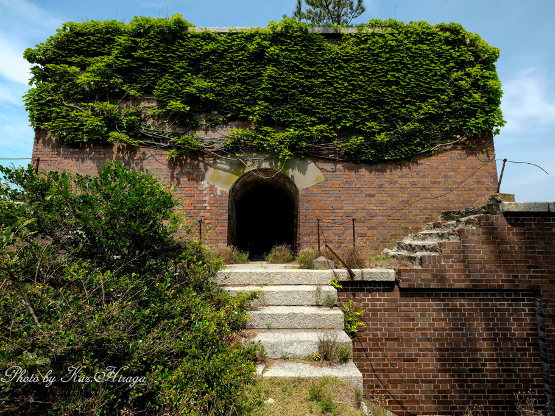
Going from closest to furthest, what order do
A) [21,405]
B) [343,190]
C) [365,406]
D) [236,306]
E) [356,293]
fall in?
1. [21,405]
2. [365,406]
3. [236,306]
4. [356,293]
5. [343,190]

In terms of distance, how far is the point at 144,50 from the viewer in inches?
317

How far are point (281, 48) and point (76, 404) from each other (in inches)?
330

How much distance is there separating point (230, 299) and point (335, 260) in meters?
2.53

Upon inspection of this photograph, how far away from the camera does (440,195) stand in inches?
310

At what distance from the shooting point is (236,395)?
288 centimetres

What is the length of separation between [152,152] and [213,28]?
3.83 metres

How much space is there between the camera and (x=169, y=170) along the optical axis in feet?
25.8

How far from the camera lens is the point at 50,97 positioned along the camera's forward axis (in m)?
7.85

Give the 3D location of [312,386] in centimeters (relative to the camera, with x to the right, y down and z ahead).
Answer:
(39, 199, 334)

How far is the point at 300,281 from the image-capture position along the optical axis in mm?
5127

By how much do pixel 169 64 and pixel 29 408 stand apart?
7883 mm

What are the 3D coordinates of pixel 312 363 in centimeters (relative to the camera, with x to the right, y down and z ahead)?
(45, 199, 383)

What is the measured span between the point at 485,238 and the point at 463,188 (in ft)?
9.73

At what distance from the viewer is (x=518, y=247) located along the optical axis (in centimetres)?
541

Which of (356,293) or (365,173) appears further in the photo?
(365,173)

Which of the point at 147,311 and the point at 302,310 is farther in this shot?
the point at 302,310

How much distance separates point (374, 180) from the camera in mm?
7940

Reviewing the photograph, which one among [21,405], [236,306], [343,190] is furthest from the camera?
[343,190]

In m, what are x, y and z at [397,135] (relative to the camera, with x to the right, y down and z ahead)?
(3.16, -1.91, 7.93)

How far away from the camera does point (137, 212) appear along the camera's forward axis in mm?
3585

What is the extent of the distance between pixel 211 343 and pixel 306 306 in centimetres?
189

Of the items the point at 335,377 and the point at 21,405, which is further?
the point at 335,377
